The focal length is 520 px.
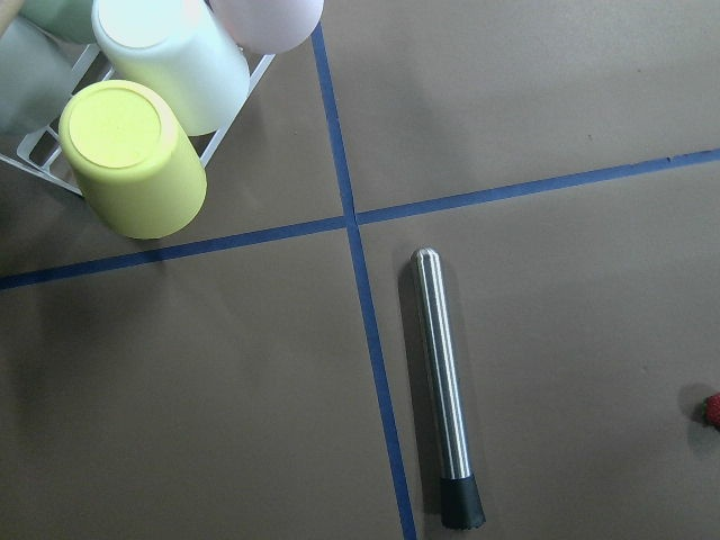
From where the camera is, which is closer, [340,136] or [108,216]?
[108,216]

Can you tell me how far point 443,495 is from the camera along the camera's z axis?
1.268 feet

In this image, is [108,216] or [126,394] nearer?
[108,216]

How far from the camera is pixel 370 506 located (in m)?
0.399

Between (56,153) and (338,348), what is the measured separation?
0.272 m

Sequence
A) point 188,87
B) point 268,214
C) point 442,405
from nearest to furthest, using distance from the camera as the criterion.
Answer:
point 188,87, point 442,405, point 268,214

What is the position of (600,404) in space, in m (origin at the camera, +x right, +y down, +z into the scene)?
(0.187, 0.102, 0.408)

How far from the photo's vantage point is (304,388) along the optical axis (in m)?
0.406

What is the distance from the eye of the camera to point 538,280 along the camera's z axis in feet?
1.365

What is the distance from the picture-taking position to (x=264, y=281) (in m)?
0.413

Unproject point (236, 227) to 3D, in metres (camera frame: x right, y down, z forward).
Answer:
(-0.099, -0.036, 0.417)

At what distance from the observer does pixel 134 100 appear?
0.266 metres

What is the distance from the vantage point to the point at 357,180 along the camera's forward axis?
422mm

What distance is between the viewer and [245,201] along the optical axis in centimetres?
41.9

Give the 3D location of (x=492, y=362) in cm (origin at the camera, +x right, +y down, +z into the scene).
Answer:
(10.3, 7.0, 41.0)

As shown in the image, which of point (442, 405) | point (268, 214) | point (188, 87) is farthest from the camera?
point (268, 214)

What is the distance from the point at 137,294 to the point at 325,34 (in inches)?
10.23

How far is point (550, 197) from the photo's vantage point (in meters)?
0.422

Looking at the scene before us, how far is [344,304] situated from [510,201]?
0.513 feet

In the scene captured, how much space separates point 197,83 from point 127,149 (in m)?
0.065

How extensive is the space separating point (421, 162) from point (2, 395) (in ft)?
1.229

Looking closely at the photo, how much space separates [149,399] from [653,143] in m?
0.452
